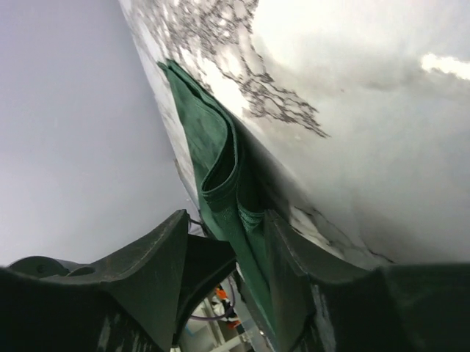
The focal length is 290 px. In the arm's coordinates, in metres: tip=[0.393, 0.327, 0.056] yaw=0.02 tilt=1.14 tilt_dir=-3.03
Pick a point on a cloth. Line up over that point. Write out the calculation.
Cloth: at (204, 120)
Going straight down, the gripper lands at: (285, 190)
Offset right in the image ≈ -0.112 m
Offset up in the image ≈ -0.041 m (measured in the arm's xy plane; from this camera angle, the point appears above the landing spot)
Image right, in the arm's axes = (cos(yaw), sin(yaw)) = (cos(0.02), sin(0.02)) = (1.000, 0.020)
Image up, in the arm's axes = (-sin(yaw), cos(yaw)) = (-0.020, 1.000)
Move = offset right * image right + offset up * image up = -0.112 * (1.000, 0.020) + (-0.041) * (-0.020, 1.000) = (-0.111, -0.043) m
Target = tip + move = (0.393, 0.327) + (-0.111, -0.043) = (0.282, 0.284) m
Length of the move = sqrt((-0.111)^2 + (-0.043)^2) = 0.119 m
Lined up before moving (within 0.02 m)? 0.119 >= 0.02, so no
